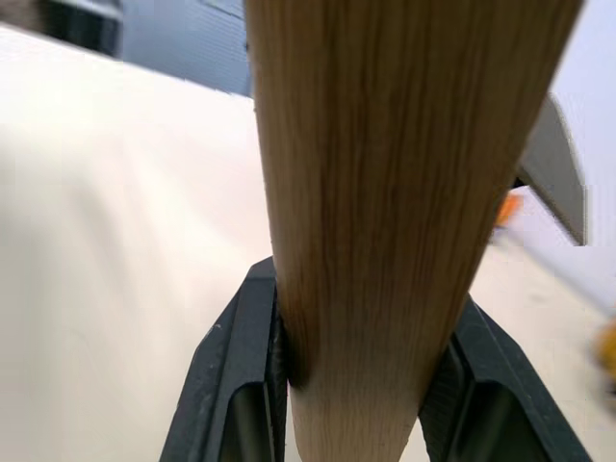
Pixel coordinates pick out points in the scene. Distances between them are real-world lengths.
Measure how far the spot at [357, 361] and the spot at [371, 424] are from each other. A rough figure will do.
1 in
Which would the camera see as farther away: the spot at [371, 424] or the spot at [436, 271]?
the spot at [371, 424]
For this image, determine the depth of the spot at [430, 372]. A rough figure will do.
3 in
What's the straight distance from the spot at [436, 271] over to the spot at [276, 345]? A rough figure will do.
1 in
